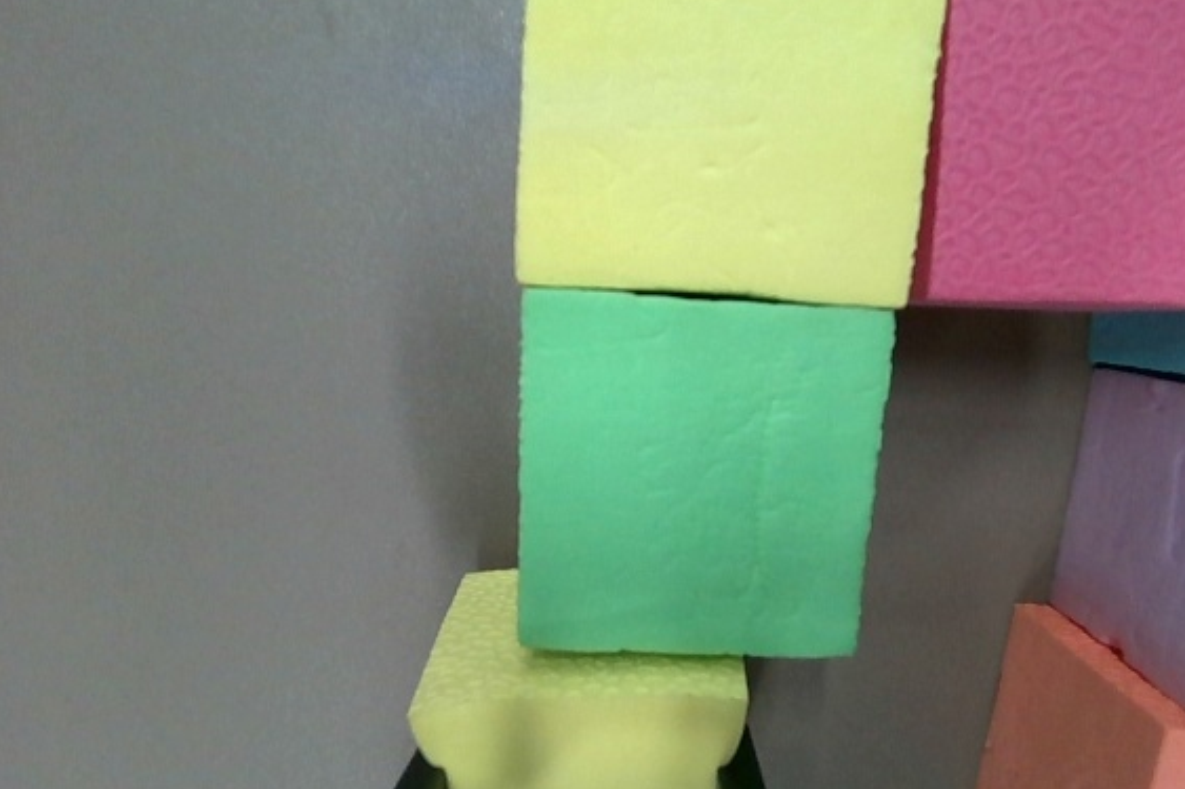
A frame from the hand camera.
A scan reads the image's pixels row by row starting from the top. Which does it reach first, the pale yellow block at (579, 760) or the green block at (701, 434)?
The green block
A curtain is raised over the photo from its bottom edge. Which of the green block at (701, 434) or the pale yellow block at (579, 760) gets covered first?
The pale yellow block
